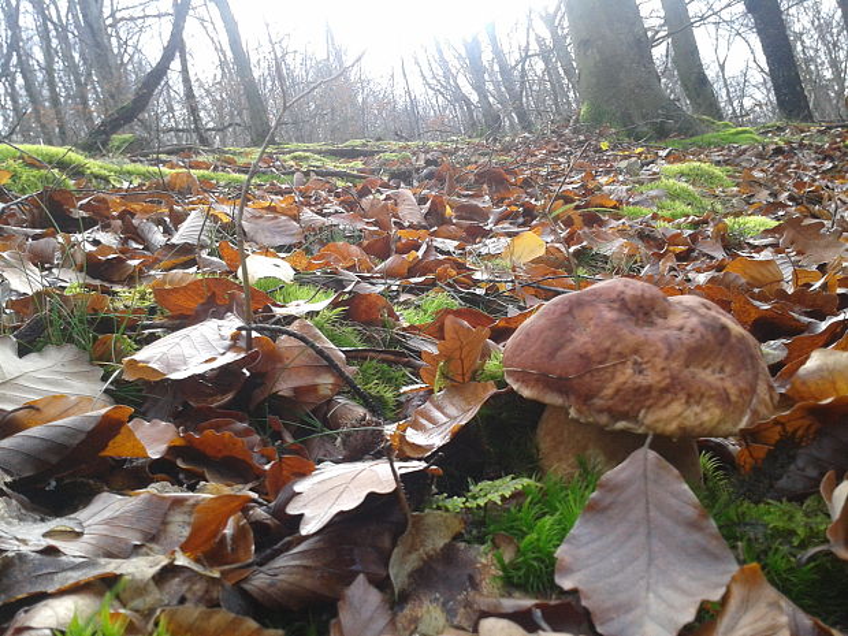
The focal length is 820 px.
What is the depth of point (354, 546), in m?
0.373
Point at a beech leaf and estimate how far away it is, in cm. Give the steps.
Position in the image: (342, 488)
Opposite edges: (287, 512), (421, 461)
Apparent span = √((421 − 287)² + (512 − 461)²) = 143 px
Real span ≈ 6.6 cm
Depth = focal length × real span ÷ apparent span = 820 × 6.6 ÷ 143 = 37.8 cm
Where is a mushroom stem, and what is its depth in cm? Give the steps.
Position in the image: (603, 446)
Opposite edges: (536, 438), (698, 460)
Apparent span = √((698 − 536)² + (460 − 438)²) = 163 px
Real span ≈ 8.5 cm
Depth = focal length × real span ÷ apparent span = 820 × 8.5 ÷ 163 = 42.8 cm
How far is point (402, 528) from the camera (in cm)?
38.5
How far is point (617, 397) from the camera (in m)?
0.379
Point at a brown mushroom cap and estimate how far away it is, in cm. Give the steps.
Position in the image: (640, 363)
Opposite edges: (509, 341), (769, 382)
Apparent span = √((769 − 509)² + (382 − 341)²) = 263 px
Real span ≈ 12.5 cm
Depth = focal length × real span ÷ apparent span = 820 × 12.5 ÷ 263 = 39.0 cm
